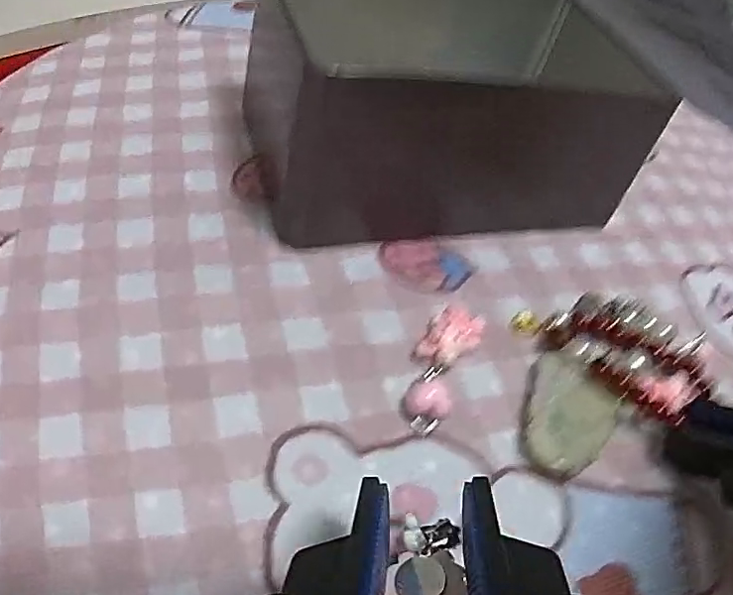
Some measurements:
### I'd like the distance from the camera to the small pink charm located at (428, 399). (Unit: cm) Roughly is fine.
Approximately 16 cm.

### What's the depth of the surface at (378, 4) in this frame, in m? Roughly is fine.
Somewhere near 0.23 m.

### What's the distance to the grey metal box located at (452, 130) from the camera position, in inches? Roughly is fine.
The grey metal box located at (452, 130) sits about 7 in away.

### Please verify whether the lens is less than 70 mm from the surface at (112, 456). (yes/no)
No.

